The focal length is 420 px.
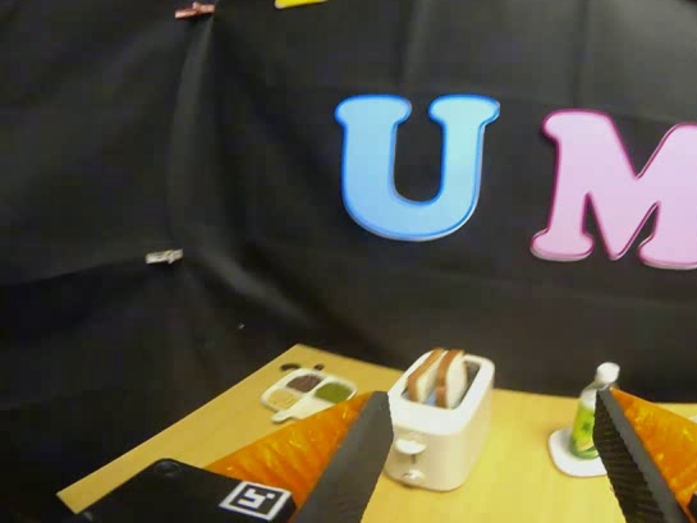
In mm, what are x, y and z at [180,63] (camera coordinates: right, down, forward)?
(-500, -559, 940)

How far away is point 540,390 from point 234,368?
81.4 cm

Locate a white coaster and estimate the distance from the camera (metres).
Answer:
(568,459), 0.524 metres

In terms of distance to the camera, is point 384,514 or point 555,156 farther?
point 555,156

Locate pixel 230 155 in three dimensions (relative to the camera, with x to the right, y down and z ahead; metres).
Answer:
(-0.307, -0.283, 0.987)

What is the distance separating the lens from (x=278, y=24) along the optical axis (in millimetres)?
841

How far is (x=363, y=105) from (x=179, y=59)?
58.1 centimetres

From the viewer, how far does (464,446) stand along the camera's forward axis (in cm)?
48.8

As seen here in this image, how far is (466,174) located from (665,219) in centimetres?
38.7

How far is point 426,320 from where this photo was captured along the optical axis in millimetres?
864

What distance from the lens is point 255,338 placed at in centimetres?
111.3

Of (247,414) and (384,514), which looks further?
(247,414)

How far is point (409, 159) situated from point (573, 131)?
1.032ft

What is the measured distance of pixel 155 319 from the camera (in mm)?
1058

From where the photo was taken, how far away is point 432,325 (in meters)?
0.861

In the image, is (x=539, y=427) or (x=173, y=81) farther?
(x=173, y=81)

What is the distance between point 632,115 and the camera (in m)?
0.561

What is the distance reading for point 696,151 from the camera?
1.706 ft
